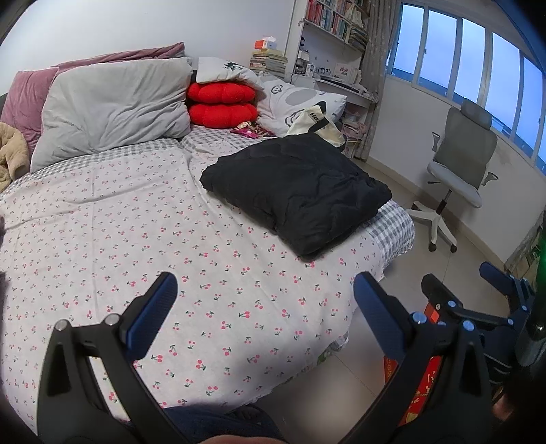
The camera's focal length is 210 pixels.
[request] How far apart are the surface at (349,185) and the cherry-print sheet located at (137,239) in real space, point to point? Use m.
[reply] 0.430 m
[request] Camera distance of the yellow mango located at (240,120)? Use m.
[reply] I can't tell, because I don't see any yellow mango.
